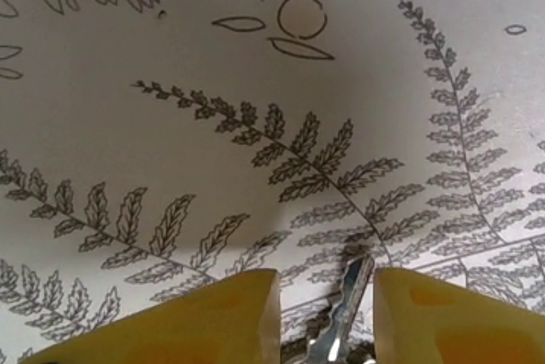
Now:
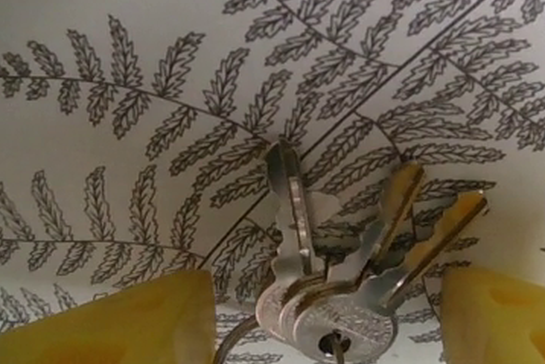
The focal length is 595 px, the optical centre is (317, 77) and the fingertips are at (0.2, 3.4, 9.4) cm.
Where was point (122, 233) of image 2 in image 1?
[217, 270]
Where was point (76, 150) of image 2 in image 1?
[238, 194]
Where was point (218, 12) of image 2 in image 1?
[423, 156]
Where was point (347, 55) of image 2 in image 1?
[481, 221]
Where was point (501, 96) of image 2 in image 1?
out of view
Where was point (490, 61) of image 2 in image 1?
out of view
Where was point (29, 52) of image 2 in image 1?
[265, 111]
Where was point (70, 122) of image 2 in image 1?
[252, 173]
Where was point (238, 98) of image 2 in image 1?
[391, 215]
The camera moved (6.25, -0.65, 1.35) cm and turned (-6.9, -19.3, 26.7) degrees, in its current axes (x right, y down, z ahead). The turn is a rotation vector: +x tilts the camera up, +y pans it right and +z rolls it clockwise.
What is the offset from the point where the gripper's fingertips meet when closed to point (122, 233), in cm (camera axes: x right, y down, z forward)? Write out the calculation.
Match in image 1: (217, 270)
Lens distortion: small
Corrected for the turn = (217, 270) rotated by (6.9, 19.3, -26.7) degrees = (493, 177)
Disparity in x = 493 - 122 = 371 px
Pixels from centre = 493 - 317 = 176 px
Depth = (focal length × move right - pixels from centre × move ahead) / disparity = (595 × 6.25 - 176 × 1.35) / 371 = (3718.75 - 237.6) / 371 = 3481.15 / 371 = 9.4 cm
Right of the camera = (x - centre x) × depth / focal length = (122 - 317) × 9.4 / 595 = -3.1 cm
Down from the camera = (y - centre y) × depth / focal length = (233 - 77) × 9.4 / 595 = 2.5 cm
Offset = (right, down, depth) - fingertips = (-3.1, 2.5, 9.4) - (0.2, 3.4, 9.4) = (-3.3, -0.9, 0.0) cm
If I closed now, would that point be between the fingertips? maybe
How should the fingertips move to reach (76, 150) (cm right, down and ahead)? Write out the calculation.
Match in image 1: (238, 194)
Lens distortion: small
Corrected for the turn = (238, 194) rotated by (6.9, 19.3, -26.7) degrees = (479, 101)
Disparity in x = 479 - 76 = 403 px
Pixels from centre = 479 - 317 = 162 px
Depth = (focal length × move right - pixels from centre × move ahead) / disparity = (595 × 6.25 - 162 × 1.35) / 403 = (3718.75 - 218.7) / 403 = 3500.05 / 403 = 8.7 cm
Right of the camera = (x - centre x) × depth / focal length = (76 - 317) × 8.7 / 595 = -3.5 cm
Down from the camera = (y - centre y) × depth / focal length = (150 - 77) × 8.7 / 595 = 1.1 cm
Offset = (right, down, depth) - fingertips = (-3.5, 1.1, 8.7) - (0.2, 3.4, 9.4) = (-3.7, -2.3, -0.7) cm
If I closed now, would that point be between the fingertips? no
